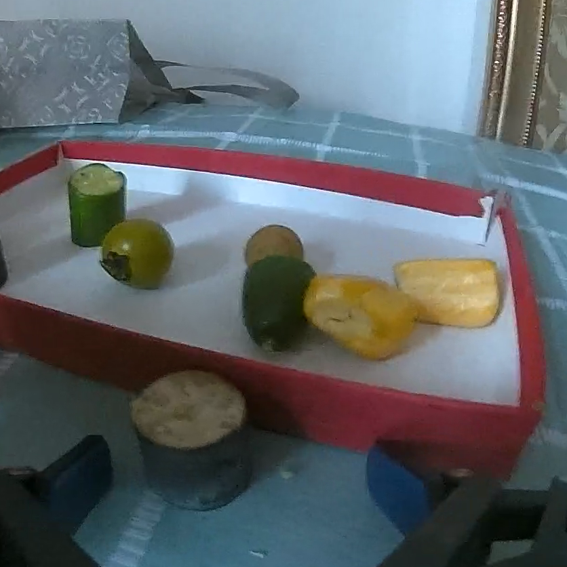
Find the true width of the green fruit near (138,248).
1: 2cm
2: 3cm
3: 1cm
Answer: 2
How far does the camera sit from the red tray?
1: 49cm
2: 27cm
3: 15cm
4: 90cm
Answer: 3
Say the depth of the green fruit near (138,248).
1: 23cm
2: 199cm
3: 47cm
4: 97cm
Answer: 1
